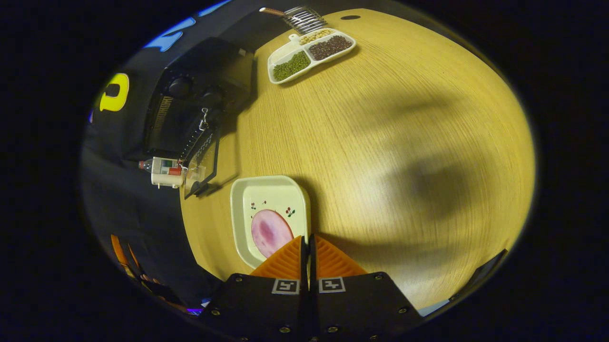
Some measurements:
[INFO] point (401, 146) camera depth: 116mm
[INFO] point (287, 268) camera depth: 86mm
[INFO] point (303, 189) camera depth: 148mm
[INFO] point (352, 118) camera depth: 146mm
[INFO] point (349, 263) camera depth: 88mm
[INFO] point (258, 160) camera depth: 221mm
